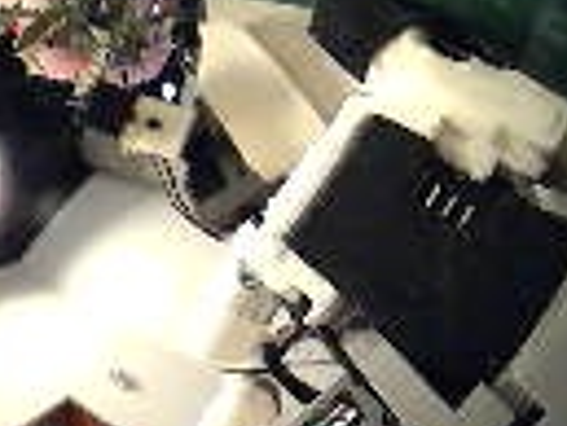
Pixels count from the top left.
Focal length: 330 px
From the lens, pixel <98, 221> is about 2.8 m away.
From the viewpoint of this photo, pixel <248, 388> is 0.4 m away.
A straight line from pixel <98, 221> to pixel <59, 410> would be 2.0 m long.
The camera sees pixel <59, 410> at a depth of 1.2 m.
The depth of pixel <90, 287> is 2.3 m.
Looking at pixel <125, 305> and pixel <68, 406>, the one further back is pixel <125, 305>.
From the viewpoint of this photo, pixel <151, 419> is 1.5 m away.
